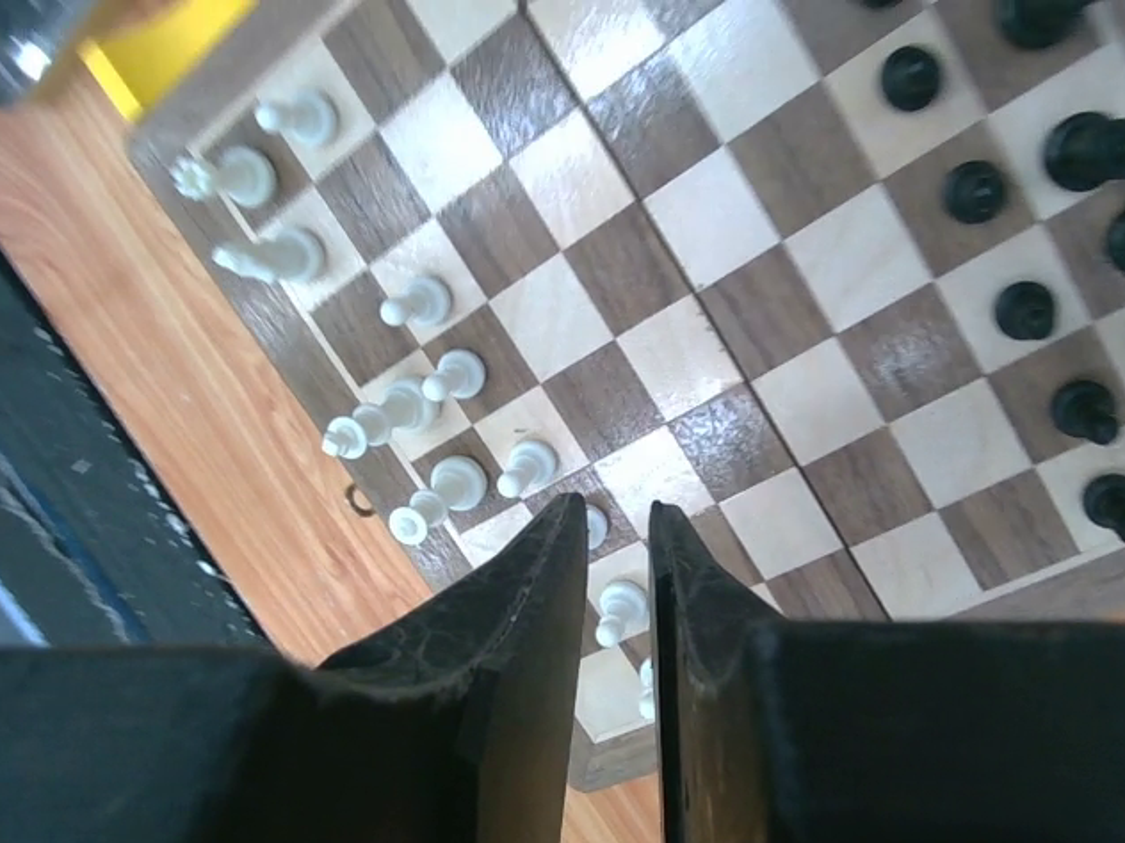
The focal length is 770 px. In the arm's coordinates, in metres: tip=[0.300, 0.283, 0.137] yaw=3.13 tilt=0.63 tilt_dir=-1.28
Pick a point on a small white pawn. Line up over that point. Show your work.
Small white pawn: pixel (529, 472)
Spot straight below the gripper: (692, 401)
Error right in the picture ≈ -0.053 m
Error up in the picture ≈ -0.026 m
Picture right, in the arm's axes = (cos(yaw), sin(yaw)) = (cos(3.13), sin(3.13)) = (-1.000, 0.012)
Picture up, in the arm's axes = (-sin(yaw), cos(yaw)) = (-0.012, -1.000)
Move = error right × picture right + error up × picture up = -0.053 × (-1.000, 0.012) + (-0.026) × (-0.012, -1.000) = (0.053, 0.025) m
New position = tip + move = (0.300, 0.283) + (0.053, 0.025) = (0.353, 0.308) m
Distance to move = √(0.053² + 0.025²) = 0.059 m
Lined up before moving (within 0.02 m)? 0.059 ≥ 0.02, so no
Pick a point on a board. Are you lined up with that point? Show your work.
Board: pixel (639, 164)
Spot straight below the gripper: (692, 401)
Error right in the picture ≈ -0.015 m
Error up in the picture ≈ 0.069 m
Picture right, in the arm's axes = (cos(yaw), sin(yaw)) = (cos(3.13), sin(3.13)) = (-1.000, 0.012)
Picture up, in the arm's axes = (-sin(yaw), cos(yaw)) = (-0.012, -1.000)
Move = error right × picture right + error up × picture up = -0.015 × (-1.000, 0.012) + 0.069 × (-0.012, -1.000) = (0.014, -0.069) m
New position = tip + move = (0.300, 0.283) + (0.014, -0.069) = (0.314, 0.214) m
Distance to move = √(0.014² + (-0.069)²) = 0.070 m
Lined up (within 0.02 m)? 0.070 ≥ 0.02, so no
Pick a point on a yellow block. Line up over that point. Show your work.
Yellow block: pixel (141, 61)
Spot straight below the gripper: (692, 401)
Error right in the picture ≈ -0.185 m
Error up in the picture ≈ 0.106 m
Picture right, in the arm's axes = (cos(yaw), sin(yaw)) = (cos(3.13), sin(3.13)) = (-1.000, 0.012)
Picture up, in the arm's axes = (-sin(yaw), cos(yaw)) = (-0.012, -1.000)
Move = error right × picture right + error up × picture up = -0.185 × (-1.000, 0.012) + 0.106 × (-0.012, -1.000) = (0.184, -0.108) m
New position = tip + move = (0.300, 0.283) + (0.184, -0.108) = (0.484, 0.175) m
Distance to move = √(0.184² + (-0.108)²) = 0.213 m
Lined up before moving (within 0.02 m)? 0.213 ≥ 0.02, so no
